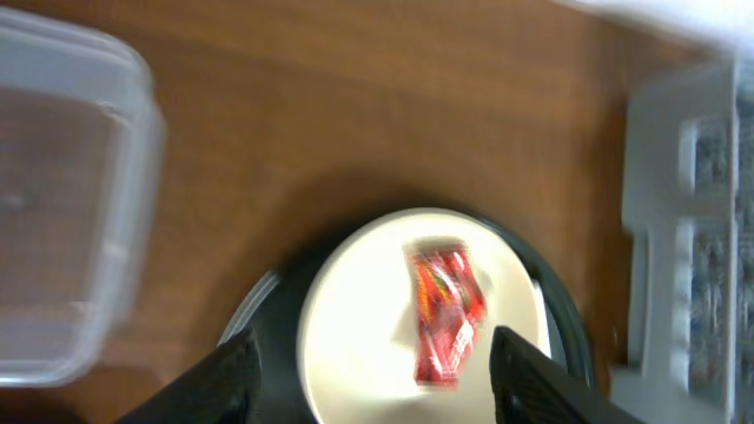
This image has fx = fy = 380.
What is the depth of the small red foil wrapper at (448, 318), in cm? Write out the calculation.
True span ≈ 12.1 cm
Opposite edges: (444, 243), (452, 385)
Span in the image = √((452 - 444)² + (385 - 243)²) = 142 px
Distance = focal length × true span / span in the image = 380 × 12.1 / 142 = 32.4 cm
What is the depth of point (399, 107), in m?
0.36
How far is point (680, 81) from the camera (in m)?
0.38
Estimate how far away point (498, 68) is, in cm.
40.1
